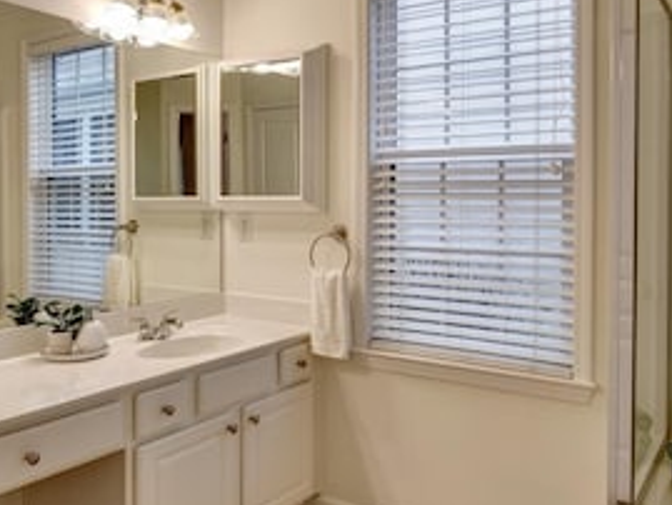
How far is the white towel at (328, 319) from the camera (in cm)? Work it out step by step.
Endpoints: (330, 268), (330, 359)
Real span: about 35.6 cm
Apparent span = 359 - 268 = 91 px
Focal length: about 630 px
Distance = focal length * real span / apparent span = 630 * 35.6 / 91 = 246.5 cm
